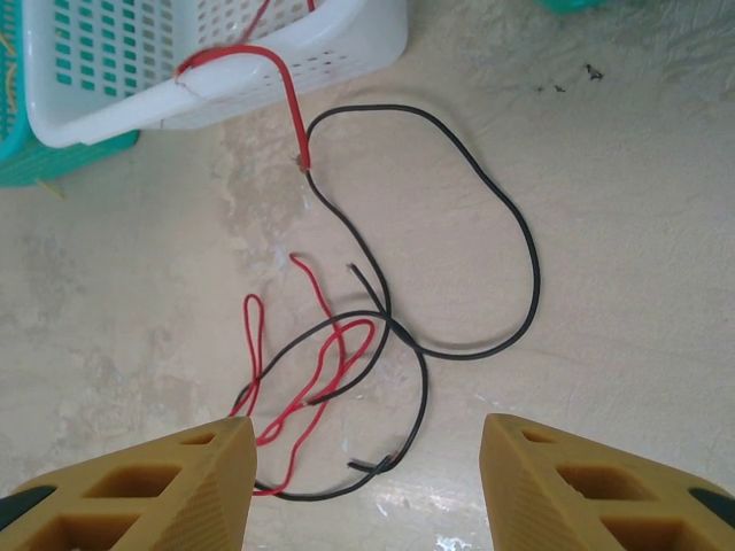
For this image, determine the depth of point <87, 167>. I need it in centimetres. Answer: 44.8 cm.
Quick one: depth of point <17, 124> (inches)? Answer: 11.8 in.
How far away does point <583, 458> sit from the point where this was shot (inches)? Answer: 2.8 in.
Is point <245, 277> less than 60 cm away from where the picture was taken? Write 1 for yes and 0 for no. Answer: 1
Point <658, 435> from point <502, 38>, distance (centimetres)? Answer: 21.3 cm.
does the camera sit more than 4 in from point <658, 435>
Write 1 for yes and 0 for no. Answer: 1
